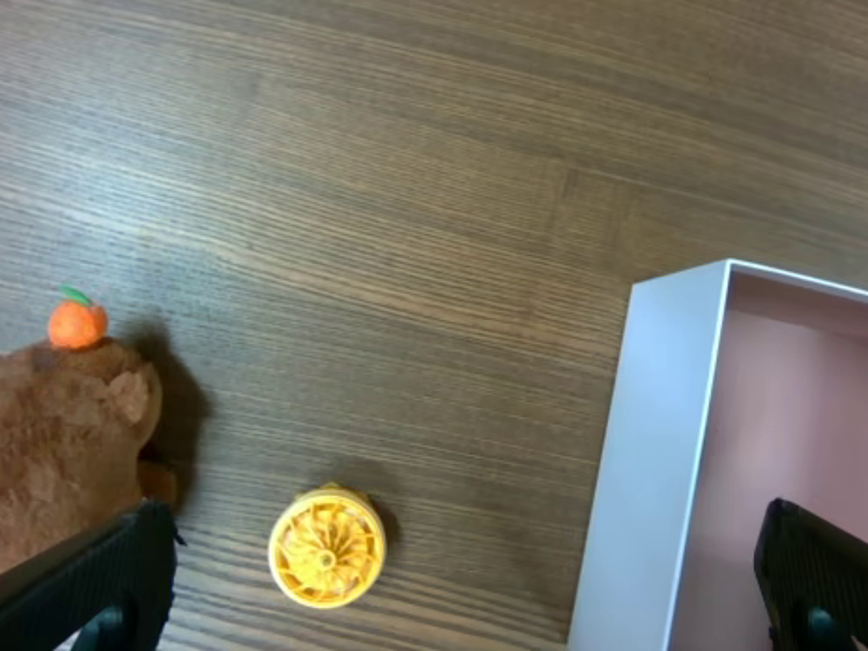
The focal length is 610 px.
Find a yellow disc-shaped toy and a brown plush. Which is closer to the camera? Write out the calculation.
Yellow disc-shaped toy: at (326, 550), depth: about 26.8 cm
Brown plush: at (14, 472), depth: about 20.3 cm
Depths: 20.3 < 26.8
Closer: brown plush
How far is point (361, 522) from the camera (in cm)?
27.4
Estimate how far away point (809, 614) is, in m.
0.082
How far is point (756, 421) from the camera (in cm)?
33.0
